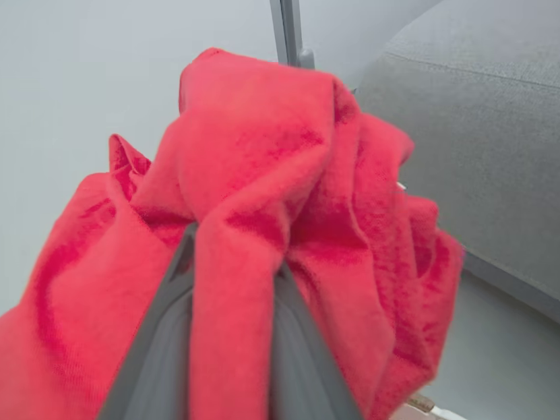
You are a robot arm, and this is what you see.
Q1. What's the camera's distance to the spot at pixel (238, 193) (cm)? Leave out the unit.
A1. 7.3

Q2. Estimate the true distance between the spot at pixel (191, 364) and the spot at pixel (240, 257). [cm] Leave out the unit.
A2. 2.3

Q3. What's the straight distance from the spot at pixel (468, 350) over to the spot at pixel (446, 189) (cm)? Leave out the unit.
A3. 23.5

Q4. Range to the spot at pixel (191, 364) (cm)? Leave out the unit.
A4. 6.1

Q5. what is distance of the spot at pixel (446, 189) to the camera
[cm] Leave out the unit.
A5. 42.3

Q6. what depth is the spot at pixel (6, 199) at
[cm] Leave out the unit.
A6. 41.9

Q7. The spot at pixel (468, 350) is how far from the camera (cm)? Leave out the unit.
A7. 48.2

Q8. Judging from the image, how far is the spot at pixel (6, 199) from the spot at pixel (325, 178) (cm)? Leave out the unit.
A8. 52.3

